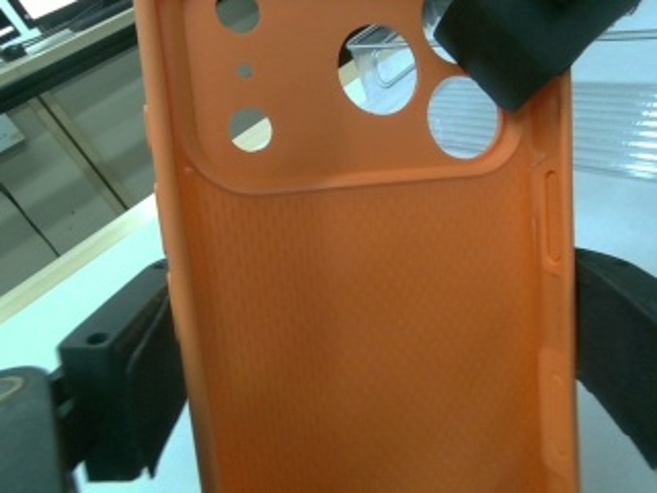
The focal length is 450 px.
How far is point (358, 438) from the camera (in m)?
0.09
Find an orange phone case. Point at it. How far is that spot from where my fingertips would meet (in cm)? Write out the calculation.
Where the fingertips would meet: at (377, 276), depth ≈ 11.4 cm
Orange phone case: at (370, 253), depth ≈ 8.7 cm
Forward = object depth - fingertip depth = 8.7 - 11.4 = -2.7 cm
Right of the fingertips ≈ -0.4 cm
Down from the fingertips ≈ -0.6 cm
Straight-line distance = sqrt(forward^2 + right^2 + down^2) = sqrt((-2.7)^2 + (-0.4)^2 + (-0.6)^2) = 2.8 cm
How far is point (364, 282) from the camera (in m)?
0.09
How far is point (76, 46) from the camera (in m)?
1.19
